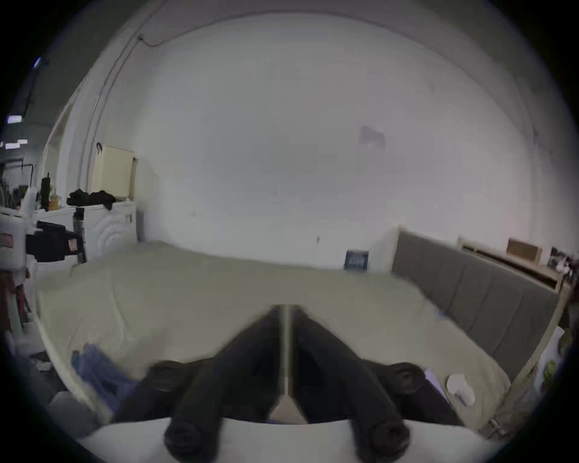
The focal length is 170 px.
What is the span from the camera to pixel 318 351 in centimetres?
6.2

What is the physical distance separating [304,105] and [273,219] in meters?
0.888

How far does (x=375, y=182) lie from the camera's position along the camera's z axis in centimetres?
110.9

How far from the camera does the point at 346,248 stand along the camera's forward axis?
3.914ft

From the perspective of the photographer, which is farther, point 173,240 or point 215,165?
point 173,240

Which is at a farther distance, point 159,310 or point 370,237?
point 370,237

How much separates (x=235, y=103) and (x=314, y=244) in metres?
1.259

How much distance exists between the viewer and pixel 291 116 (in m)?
1.064

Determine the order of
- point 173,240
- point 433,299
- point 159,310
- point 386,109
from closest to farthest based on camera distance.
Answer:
1. point 159,310
2. point 433,299
3. point 386,109
4. point 173,240

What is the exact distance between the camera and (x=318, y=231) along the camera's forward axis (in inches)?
46.69

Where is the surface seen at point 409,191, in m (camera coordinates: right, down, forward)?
(0.936, -0.311, 1.098)

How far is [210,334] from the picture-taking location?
431 mm

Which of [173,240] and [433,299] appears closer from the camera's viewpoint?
[433,299]

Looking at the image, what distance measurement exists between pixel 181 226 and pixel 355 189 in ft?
4.530

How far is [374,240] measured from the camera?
1173 mm

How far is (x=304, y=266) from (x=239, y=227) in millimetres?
549

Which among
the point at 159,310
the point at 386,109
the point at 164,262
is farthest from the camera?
the point at 386,109

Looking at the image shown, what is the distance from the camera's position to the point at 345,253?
1.199 metres

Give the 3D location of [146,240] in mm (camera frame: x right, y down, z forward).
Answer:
(-1383, 88, 1280)

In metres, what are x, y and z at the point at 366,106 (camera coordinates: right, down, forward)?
(0.596, -0.972, 1.007)

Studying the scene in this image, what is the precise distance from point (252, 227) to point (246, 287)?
20.89 inches

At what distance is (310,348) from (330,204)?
1149mm

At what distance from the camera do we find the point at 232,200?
1.185 metres
